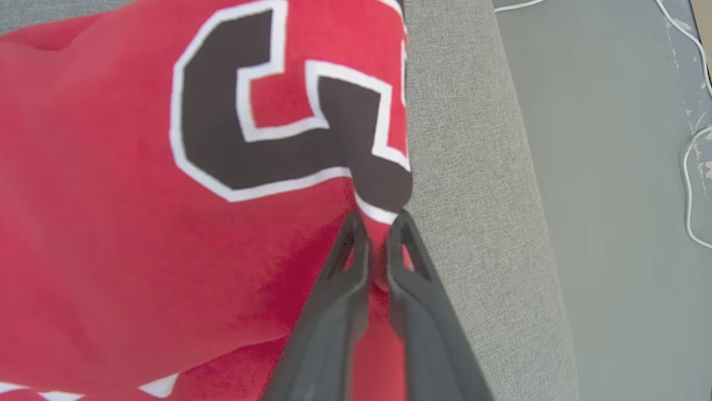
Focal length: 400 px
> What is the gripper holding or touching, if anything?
A piece of red fabric
> What is the distance between the camera and the floor at (603, 169)?
633 mm.
> Say the depth of the spot at (491, 103).
278 mm.
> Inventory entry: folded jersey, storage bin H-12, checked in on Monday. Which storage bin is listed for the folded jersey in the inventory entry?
H-12
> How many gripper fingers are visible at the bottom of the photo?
There are two gripper fingers.
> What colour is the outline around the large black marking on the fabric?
White
